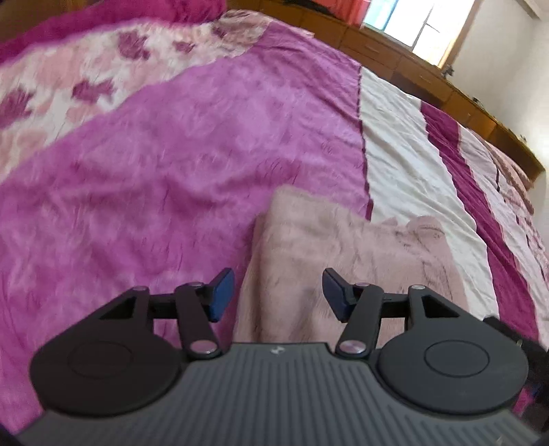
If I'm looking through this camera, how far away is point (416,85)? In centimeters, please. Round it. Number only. 190
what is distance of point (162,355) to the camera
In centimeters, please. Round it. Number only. 5
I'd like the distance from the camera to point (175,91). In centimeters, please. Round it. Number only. 39
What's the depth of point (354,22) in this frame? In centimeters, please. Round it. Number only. 182
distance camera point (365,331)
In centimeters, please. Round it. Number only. 7
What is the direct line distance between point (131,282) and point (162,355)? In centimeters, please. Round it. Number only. 14
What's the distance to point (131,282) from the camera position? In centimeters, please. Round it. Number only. 16
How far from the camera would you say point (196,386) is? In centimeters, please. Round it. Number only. 4
